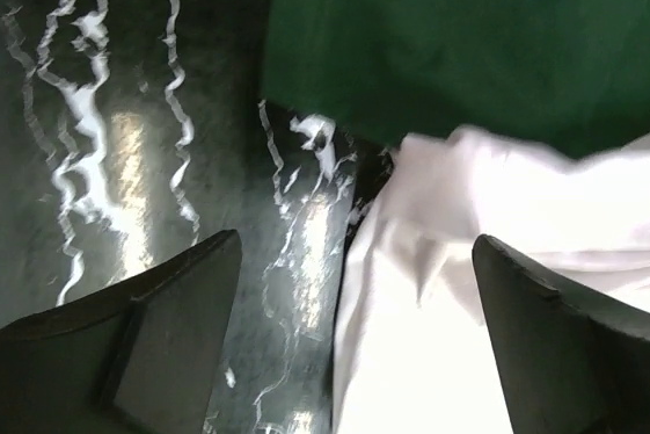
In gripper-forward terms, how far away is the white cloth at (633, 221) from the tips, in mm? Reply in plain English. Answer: Counting only the direction the gripper points, the white cloth at (633, 221) is ahead of the jaw tips by 27 mm.
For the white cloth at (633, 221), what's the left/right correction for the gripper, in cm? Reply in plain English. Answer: I need to move sideways to line up with the white cloth at (633, 221), and the move is 11.2 cm to the right.
